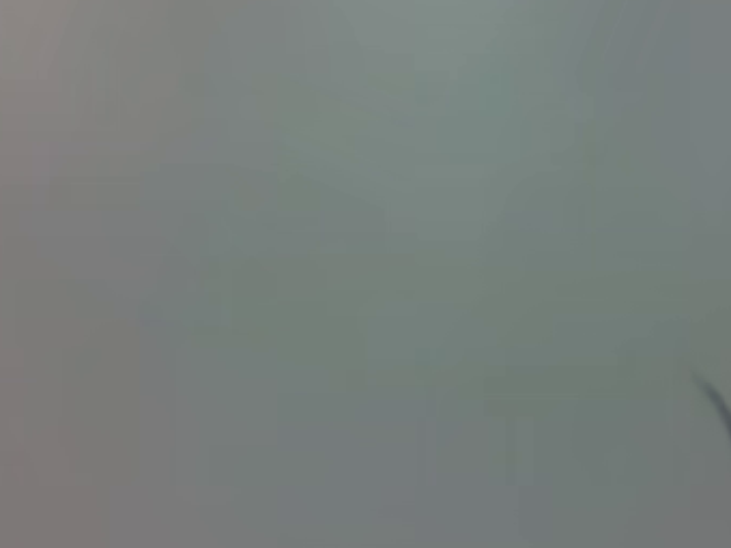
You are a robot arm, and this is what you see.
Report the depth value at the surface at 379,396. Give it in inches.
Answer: About 20 inches.
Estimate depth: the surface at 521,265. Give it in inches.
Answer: About 21 inches.
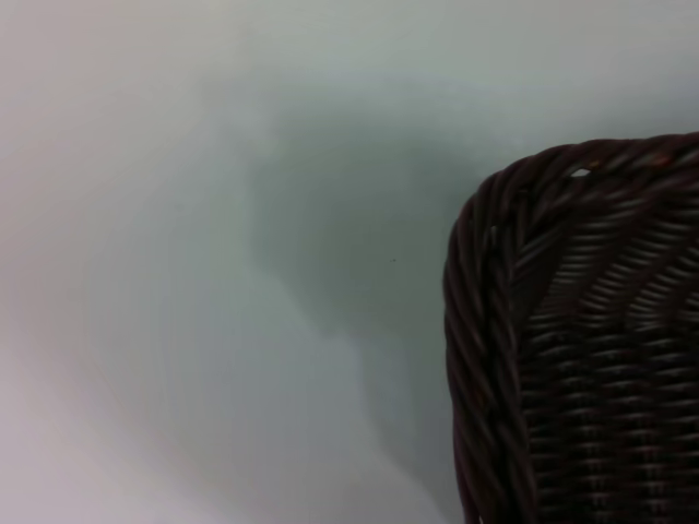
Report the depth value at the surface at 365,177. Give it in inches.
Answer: About 11 inches.
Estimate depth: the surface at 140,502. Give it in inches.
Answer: About 10 inches.
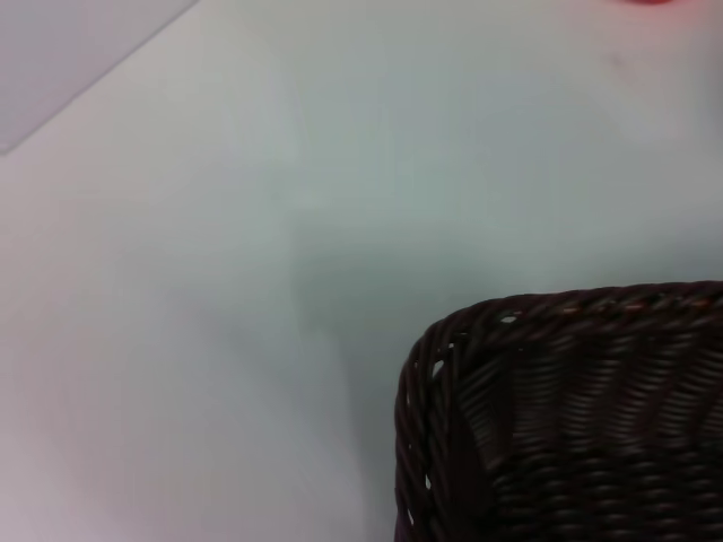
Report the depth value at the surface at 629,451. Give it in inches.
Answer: About 11 inches.
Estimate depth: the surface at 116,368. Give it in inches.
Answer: About 12 inches.
